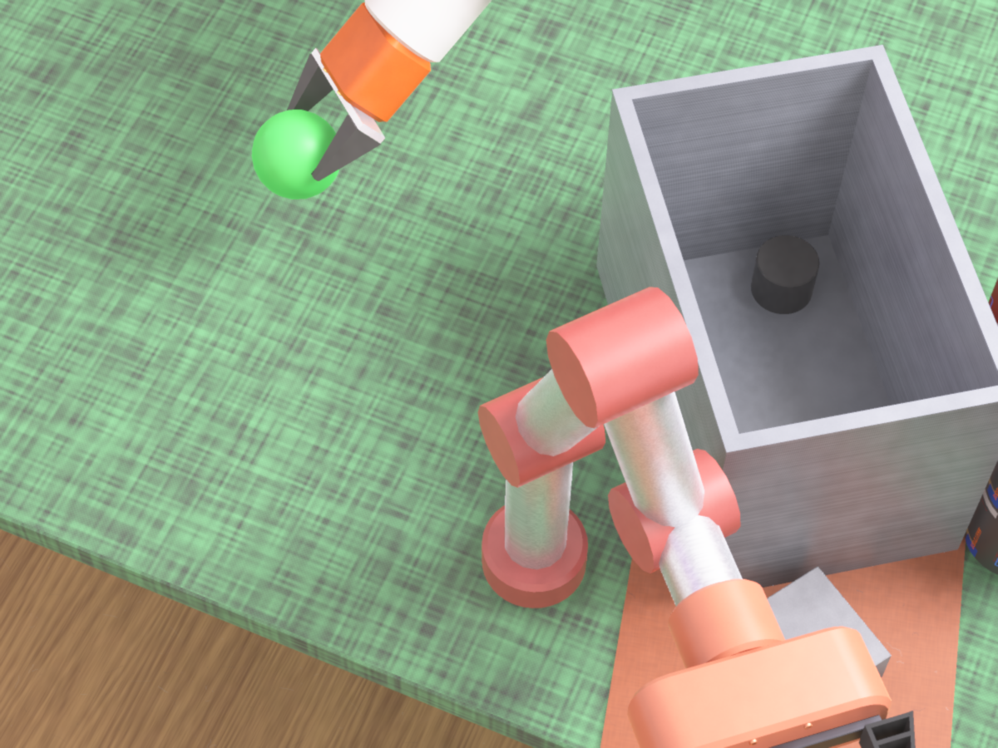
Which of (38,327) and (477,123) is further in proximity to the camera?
(477,123)

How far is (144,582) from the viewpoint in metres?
1.513

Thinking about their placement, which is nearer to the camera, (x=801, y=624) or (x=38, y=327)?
(x=801, y=624)

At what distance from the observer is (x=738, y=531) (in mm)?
1407

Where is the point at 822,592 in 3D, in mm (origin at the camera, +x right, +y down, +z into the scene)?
(227, 154, 1452)

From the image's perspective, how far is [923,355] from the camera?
1479 mm

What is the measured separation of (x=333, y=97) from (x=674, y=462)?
2.123 feet

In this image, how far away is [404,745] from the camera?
207.0 centimetres

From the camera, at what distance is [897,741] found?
3.957 feet

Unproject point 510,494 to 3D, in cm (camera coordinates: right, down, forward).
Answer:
(0.8, 8.2, 139.7)

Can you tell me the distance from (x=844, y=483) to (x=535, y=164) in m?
0.450

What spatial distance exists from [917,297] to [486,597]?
1.233ft

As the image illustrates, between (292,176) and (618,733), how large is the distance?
46.6cm

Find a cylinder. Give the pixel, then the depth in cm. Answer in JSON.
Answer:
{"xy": [784, 274], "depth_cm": 158.9}

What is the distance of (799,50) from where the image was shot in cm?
176.6

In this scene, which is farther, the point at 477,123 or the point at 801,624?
the point at 477,123

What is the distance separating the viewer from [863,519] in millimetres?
1434

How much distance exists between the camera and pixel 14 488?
1537 mm
